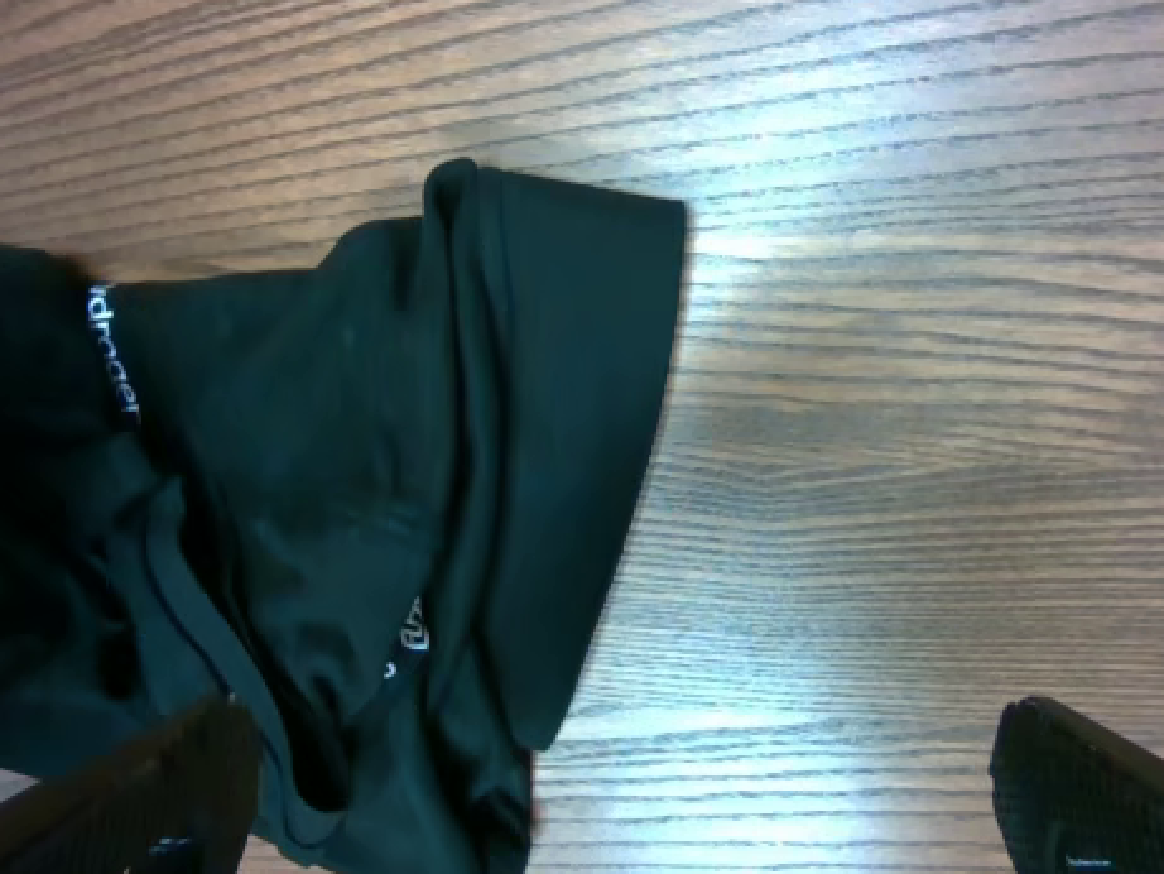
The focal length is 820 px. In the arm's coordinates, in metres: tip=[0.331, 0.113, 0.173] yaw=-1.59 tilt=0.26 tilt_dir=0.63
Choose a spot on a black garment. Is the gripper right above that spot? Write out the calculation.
Black garment: pixel (309, 463)
Where the gripper would land: (715, 427)
Offset right in the picture ~ -0.141 m
Offset up in the picture ~ -0.017 m
Picture right, in the arm's axes = (cos(yaw), sin(yaw)) = (cos(-1.59), sin(-1.59)) = (-0.019, -1.000)
Picture up, in the arm's axes = (-sin(yaw), cos(yaw)) = (1.000, -0.019)
Move = offset right * picture right + offset up * picture up = -0.141 * (-0.019, -1.000) + (-0.017) * (1.000, -0.019) = (-0.014, 0.141) m
Goal = tip + move = (0.331, 0.113) + (-0.014, 0.141) = (0.317, 0.254) m
Length of the move = sqrt((-0.014)**2 + 0.141**2) = 0.142 m
Lined up (within 0.02 m)? 0.142 >= 0.02, so no
